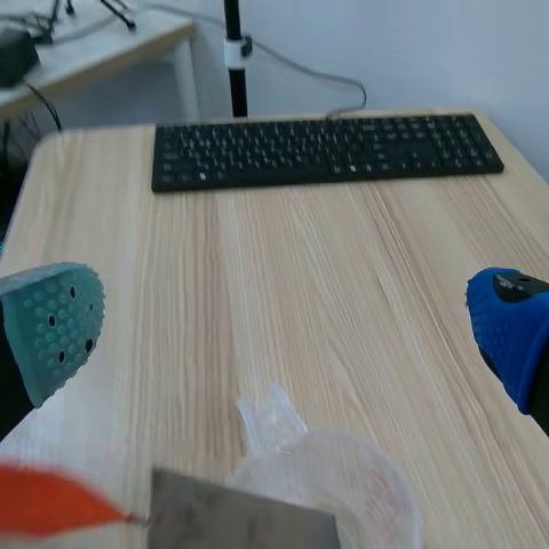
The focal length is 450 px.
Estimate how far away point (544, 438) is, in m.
0.328
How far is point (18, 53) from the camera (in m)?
0.603
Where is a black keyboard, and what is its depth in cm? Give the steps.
Location: (320, 149)
Edge pixels: (154, 159), (488, 140)
Apparent span = √((488 - 154)² + (159 - 140)²) = 335 px
True span ≈ 41.2 cm
Depth = focal length × true span / apparent span = 450 × 41.2 / 335 = 55.3 cm
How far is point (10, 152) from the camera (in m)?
0.967
